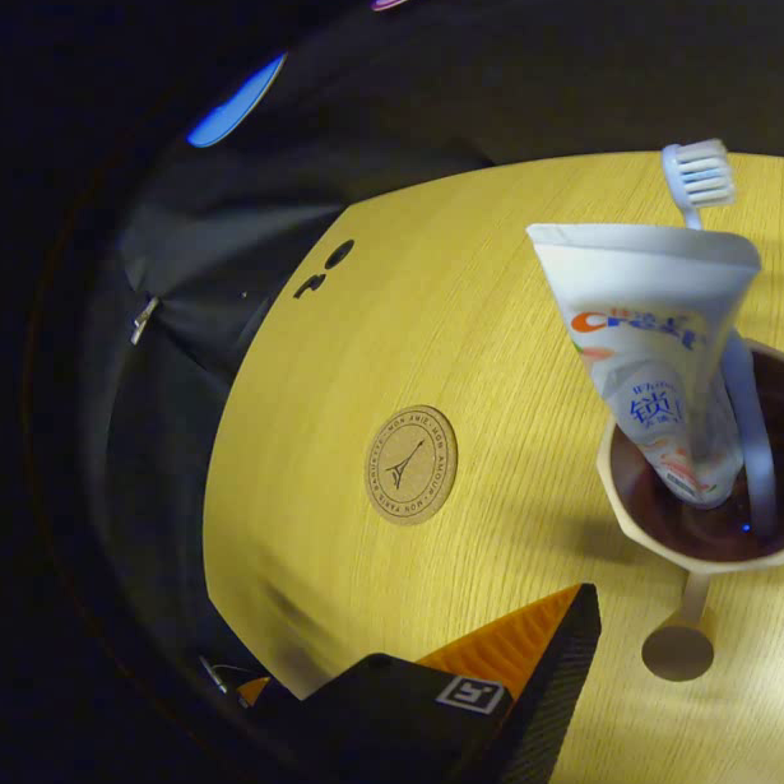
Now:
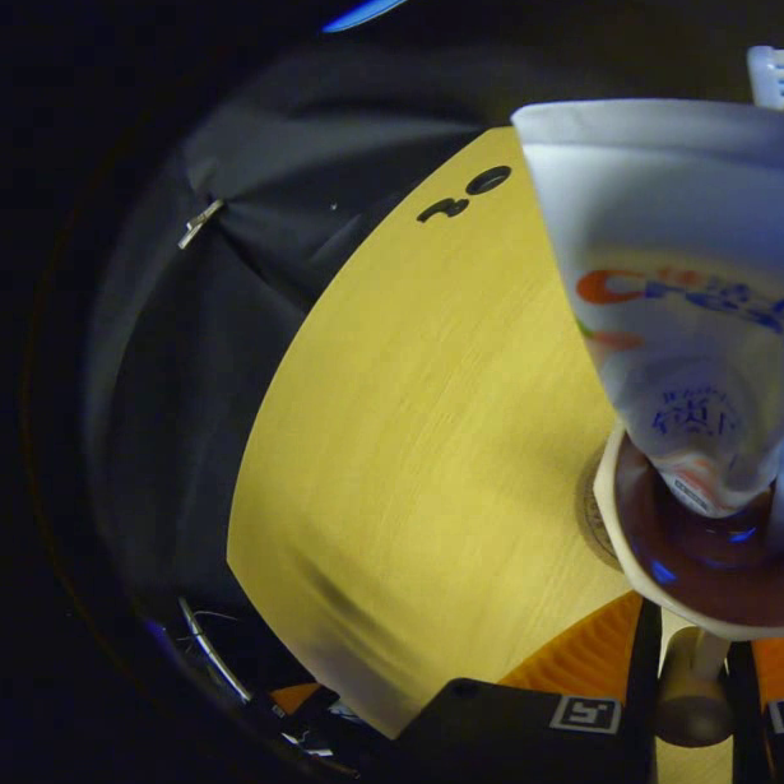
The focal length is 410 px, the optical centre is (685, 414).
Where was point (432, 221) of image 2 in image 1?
[304, 296]
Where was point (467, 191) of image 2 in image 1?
[325, 267]
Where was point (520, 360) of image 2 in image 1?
[342, 384]
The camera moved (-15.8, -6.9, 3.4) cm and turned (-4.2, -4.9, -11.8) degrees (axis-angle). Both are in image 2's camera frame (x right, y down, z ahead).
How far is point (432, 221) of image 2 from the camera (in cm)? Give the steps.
In image 1: (304, 296)
Lens distortion: too large to triangulate
Depth by eye ≈ 32.2 cm
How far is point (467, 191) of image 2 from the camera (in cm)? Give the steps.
In image 1: (325, 267)
Lens distortion: too large to triangulate
Depth by eye ≈ 33.0 cm
